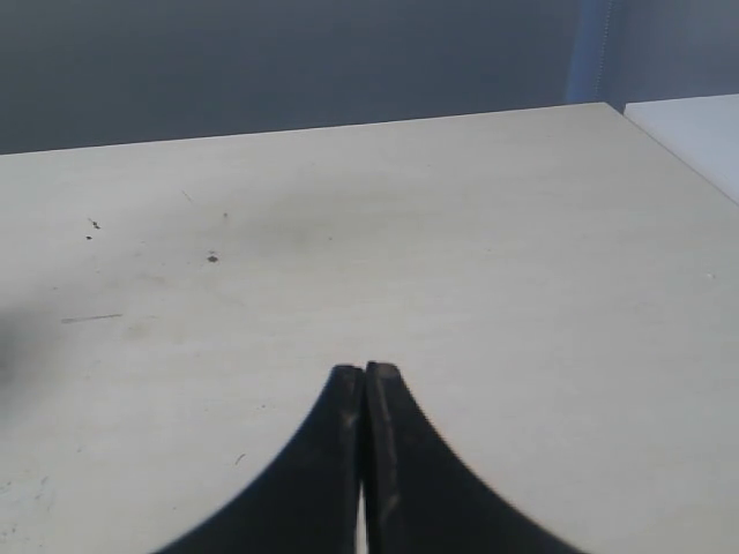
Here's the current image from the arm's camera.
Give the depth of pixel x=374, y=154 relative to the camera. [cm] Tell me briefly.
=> It's 60.2 cm away.
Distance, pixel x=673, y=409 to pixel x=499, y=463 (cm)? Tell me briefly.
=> About 10.8 cm, straight-line.
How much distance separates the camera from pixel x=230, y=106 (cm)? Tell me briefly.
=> Approximately 74.8 cm.
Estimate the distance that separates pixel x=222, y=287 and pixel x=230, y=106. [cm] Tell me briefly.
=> About 39.2 cm, straight-line.
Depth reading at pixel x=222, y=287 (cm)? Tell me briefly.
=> I'd say 42.9 cm.
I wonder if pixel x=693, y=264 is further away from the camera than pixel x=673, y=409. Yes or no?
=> Yes
